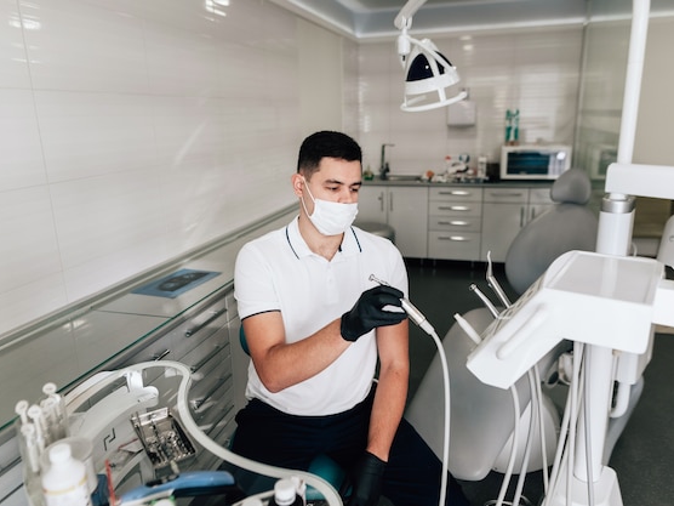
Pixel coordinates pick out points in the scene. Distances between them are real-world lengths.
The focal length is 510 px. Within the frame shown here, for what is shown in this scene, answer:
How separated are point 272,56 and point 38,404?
9.96ft

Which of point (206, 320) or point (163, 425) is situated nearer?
point (163, 425)

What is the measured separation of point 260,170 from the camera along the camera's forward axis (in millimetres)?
3376

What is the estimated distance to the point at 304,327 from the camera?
63.9 inches

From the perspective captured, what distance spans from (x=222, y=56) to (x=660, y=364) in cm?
327

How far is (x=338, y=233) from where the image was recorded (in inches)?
64.2

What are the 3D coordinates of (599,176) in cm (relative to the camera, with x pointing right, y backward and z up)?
(163, -318, 47)

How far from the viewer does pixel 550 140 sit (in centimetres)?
506

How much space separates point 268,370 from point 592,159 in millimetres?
3220

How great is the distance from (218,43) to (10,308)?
6.01ft

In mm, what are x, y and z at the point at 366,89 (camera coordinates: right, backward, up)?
(319, -5472, 1760)

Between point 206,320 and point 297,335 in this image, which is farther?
point 206,320

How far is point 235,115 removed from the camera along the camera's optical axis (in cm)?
301

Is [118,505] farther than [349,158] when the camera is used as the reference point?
No

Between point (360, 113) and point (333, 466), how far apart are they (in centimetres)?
461

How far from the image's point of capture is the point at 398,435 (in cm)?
162

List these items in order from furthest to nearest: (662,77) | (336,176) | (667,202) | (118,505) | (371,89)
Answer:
(371,89) > (667,202) > (662,77) > (336,176) > (118,505)

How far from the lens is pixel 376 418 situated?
1.57 metres

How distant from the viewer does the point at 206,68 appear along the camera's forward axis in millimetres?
2689

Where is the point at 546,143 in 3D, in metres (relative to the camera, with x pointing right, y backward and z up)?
(2.04, -4.97, 1.06)

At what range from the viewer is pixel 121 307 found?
1.85 meters

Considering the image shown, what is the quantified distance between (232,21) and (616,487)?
2.87 metres

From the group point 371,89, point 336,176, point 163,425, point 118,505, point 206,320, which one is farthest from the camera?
point 371,89
